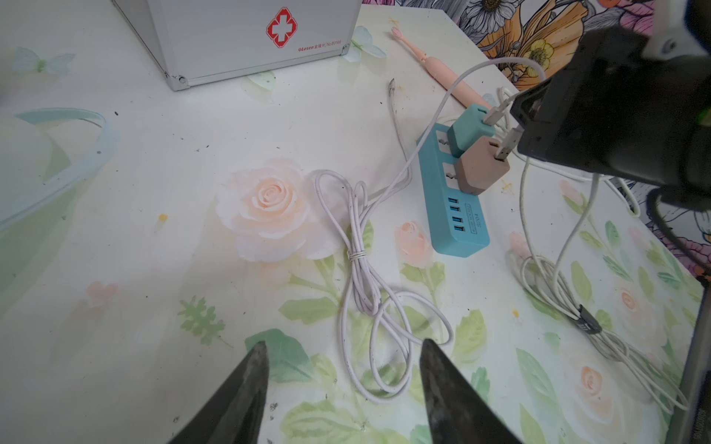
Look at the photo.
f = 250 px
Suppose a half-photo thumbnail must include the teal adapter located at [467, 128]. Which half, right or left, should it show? right
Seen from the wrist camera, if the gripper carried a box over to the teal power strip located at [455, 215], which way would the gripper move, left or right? right
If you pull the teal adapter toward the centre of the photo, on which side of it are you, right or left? left
